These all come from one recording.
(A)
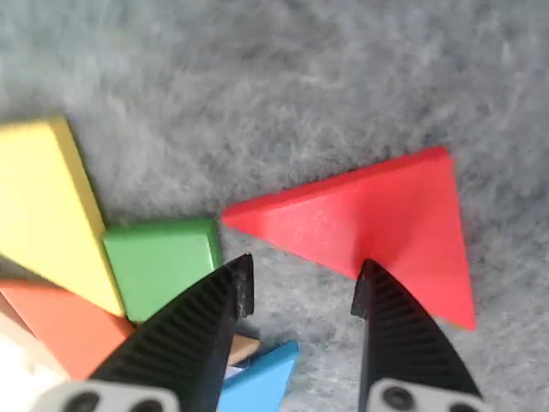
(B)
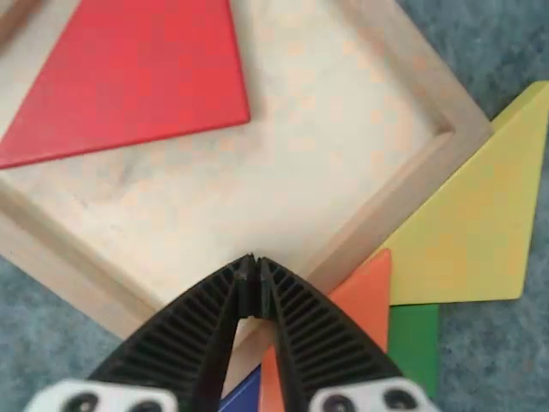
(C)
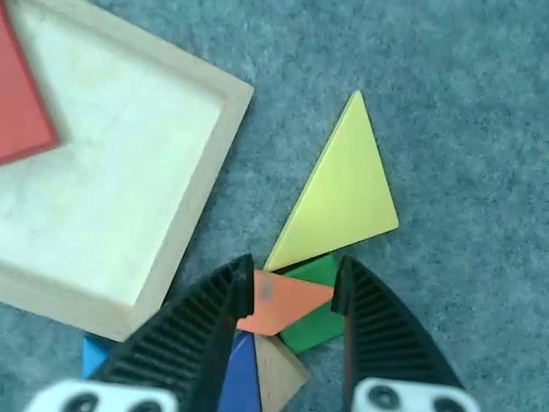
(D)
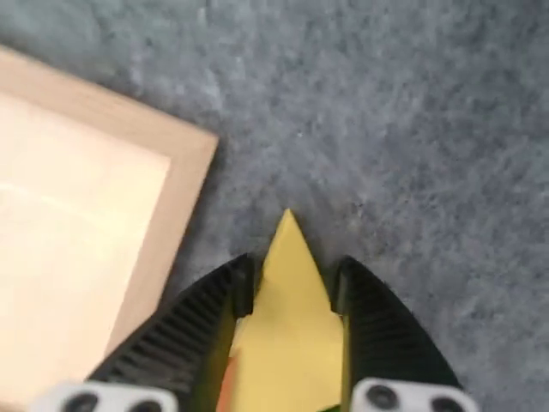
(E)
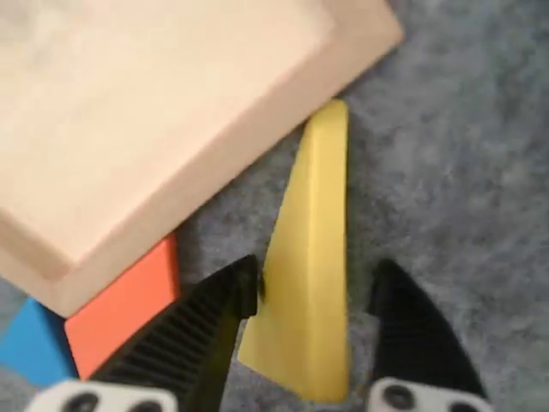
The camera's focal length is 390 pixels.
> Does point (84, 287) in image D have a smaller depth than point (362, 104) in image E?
no
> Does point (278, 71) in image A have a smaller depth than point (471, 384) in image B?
yes
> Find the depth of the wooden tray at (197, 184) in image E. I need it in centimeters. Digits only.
10.5
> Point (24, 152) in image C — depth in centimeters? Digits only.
15.6
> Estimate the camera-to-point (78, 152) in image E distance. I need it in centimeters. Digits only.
10.4
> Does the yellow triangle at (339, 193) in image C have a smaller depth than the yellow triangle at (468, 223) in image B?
no
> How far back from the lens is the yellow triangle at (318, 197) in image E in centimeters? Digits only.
9.7
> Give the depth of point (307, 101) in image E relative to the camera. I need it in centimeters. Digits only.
9.3
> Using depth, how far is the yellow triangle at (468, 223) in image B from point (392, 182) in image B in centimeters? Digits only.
2.8
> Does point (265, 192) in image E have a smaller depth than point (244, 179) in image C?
yes
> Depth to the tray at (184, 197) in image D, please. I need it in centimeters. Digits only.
11.4
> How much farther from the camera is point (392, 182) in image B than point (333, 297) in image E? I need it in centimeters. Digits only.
2.7
